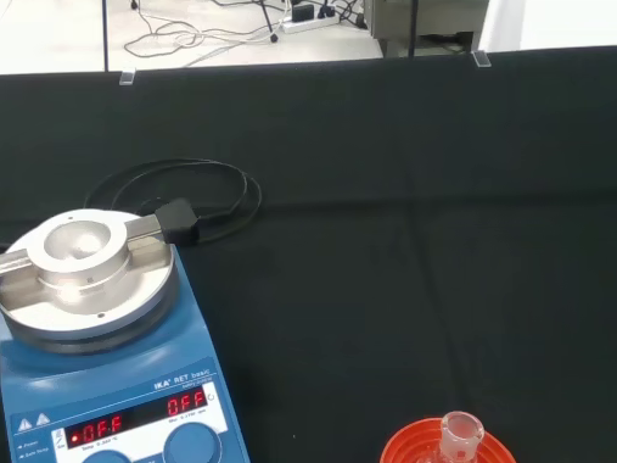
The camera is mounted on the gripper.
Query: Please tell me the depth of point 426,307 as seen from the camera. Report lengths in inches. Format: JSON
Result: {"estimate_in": 27.0}
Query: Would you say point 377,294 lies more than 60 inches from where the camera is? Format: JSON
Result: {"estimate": false}
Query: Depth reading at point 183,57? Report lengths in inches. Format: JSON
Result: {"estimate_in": 102.5}
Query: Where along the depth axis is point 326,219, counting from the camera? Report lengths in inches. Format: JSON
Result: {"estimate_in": 30.9}
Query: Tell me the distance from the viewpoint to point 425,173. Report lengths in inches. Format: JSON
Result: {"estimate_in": 33.5}
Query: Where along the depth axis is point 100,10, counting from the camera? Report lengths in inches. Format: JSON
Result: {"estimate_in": 114.1}
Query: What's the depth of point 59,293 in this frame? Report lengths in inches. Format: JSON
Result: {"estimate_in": 22.2}
